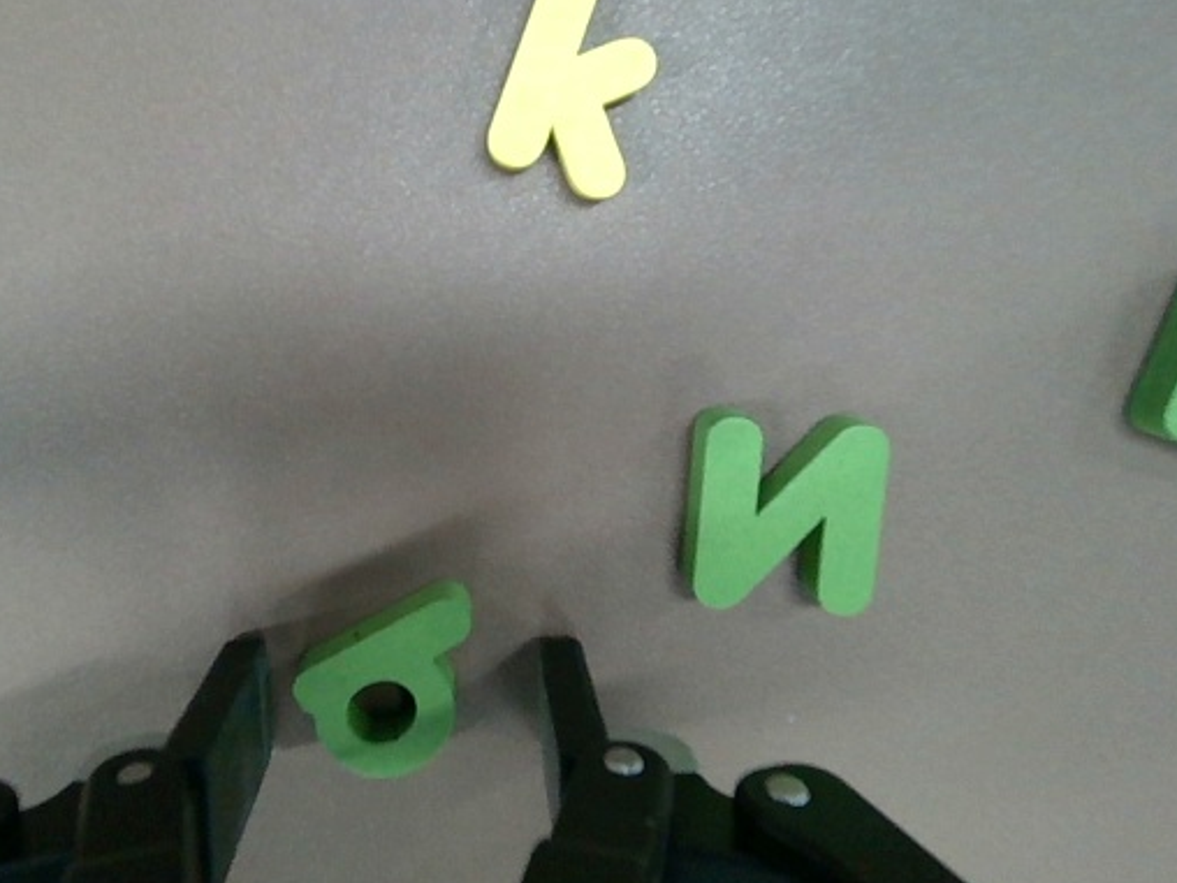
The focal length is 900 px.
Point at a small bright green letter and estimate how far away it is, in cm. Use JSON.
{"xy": [819, 501], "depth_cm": 14.1}
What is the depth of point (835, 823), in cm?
10.0
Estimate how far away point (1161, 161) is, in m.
0.14
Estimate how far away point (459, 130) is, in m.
0.14
